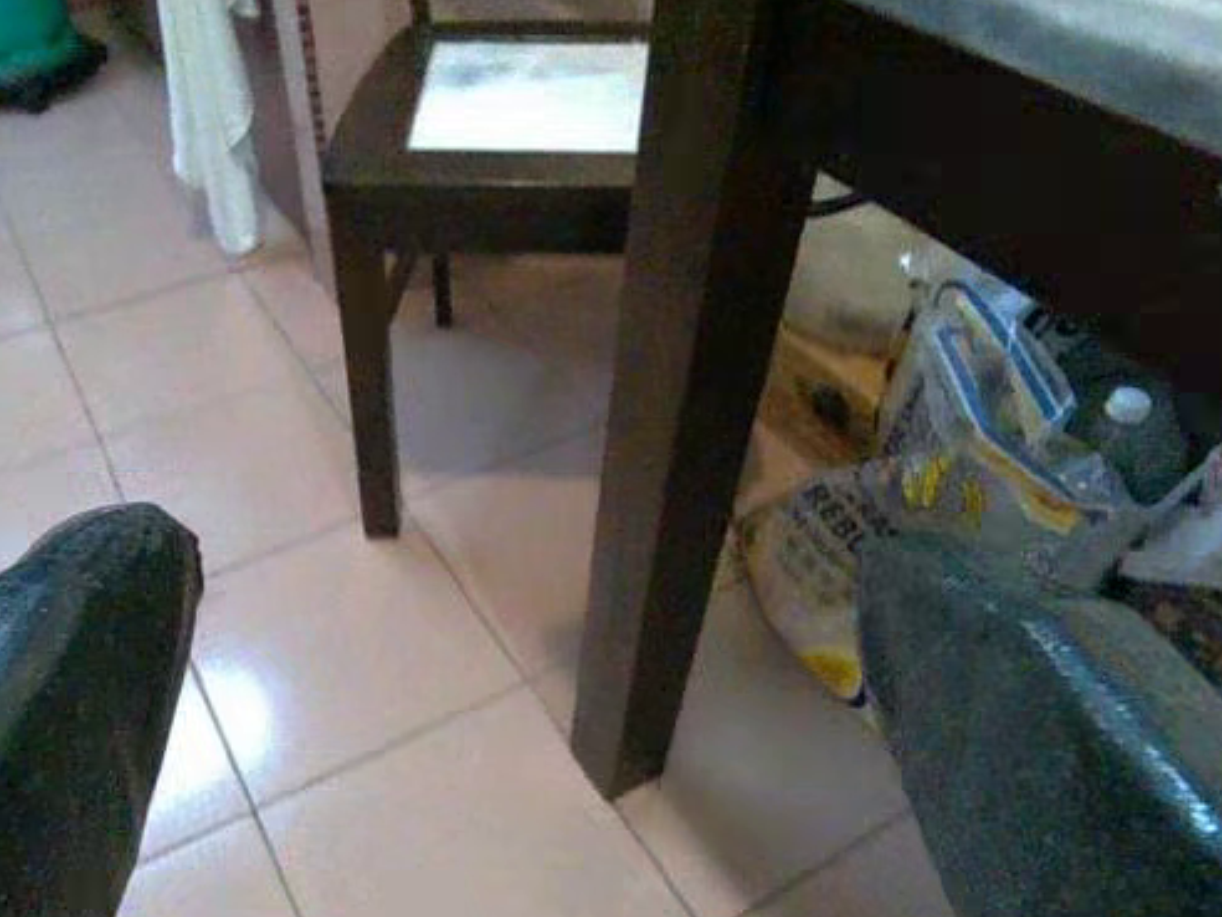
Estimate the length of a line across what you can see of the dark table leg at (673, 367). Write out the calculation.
True span ≈ 7.7 cm
Opposite edges: (617, 361), (762, 377)
Apparent span = √((762 − 617)² + (377 − 361)²) = 146 px
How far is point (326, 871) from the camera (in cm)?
82.8
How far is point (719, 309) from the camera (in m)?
0.48
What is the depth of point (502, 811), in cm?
85.7
